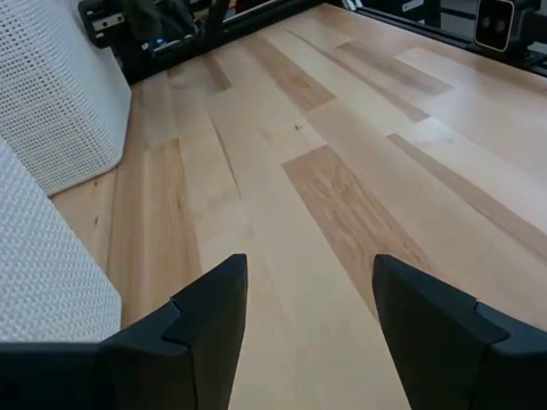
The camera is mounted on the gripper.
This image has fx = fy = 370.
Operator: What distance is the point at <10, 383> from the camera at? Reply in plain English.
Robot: I'd say 3.6 cm.
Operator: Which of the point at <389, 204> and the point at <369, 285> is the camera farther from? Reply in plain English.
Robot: The point at <389, 204> sits farther back.
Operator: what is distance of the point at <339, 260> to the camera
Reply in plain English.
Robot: That's 21.0 cm.
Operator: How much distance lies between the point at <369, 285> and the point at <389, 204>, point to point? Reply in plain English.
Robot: About 5.8 cm apart.
